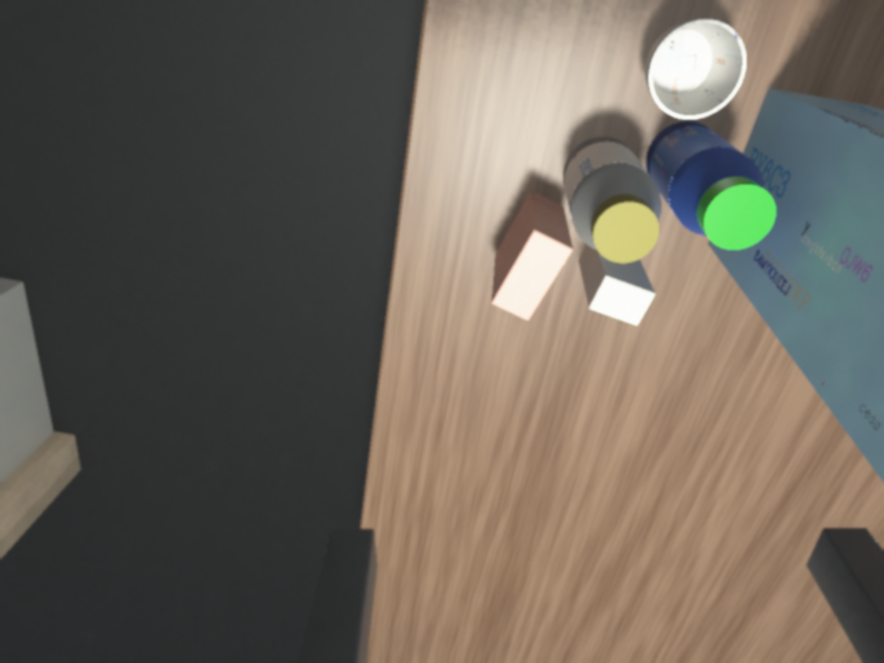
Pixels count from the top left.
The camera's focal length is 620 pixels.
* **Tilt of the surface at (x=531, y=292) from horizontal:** 0°
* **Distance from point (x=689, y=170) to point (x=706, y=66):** 0.086 metres
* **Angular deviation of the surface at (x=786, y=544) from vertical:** 90°
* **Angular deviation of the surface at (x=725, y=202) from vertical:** 89°
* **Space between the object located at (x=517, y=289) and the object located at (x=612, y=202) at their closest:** 0.006 metres
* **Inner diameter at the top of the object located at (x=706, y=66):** 0.044 metres
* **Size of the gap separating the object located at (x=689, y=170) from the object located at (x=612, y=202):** 0.005 metres
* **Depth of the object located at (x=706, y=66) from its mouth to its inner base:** 0.037 metres
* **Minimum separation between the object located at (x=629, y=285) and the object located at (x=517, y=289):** 0.024 metres
